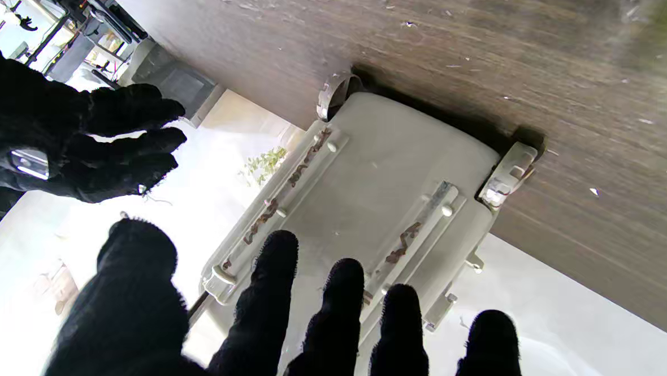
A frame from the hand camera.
Give me the depth of the surface at (26, 266). Report lengths in cm.
Answer: 62.1
Which sits closer to the camera, the surface at (269, 98) or the surface at (562, 268), in this frame?
Answer: surface at (562, 268)
depth of the surface at (216, 188)
Report lengths in cm.
Answer: 60.5
Could you estimate how far the surface at (614, 212) is from the camera in cm?
Answer: 24.8
What's the depth to the surface at (524, 207) in cm?
Answer: 32.4
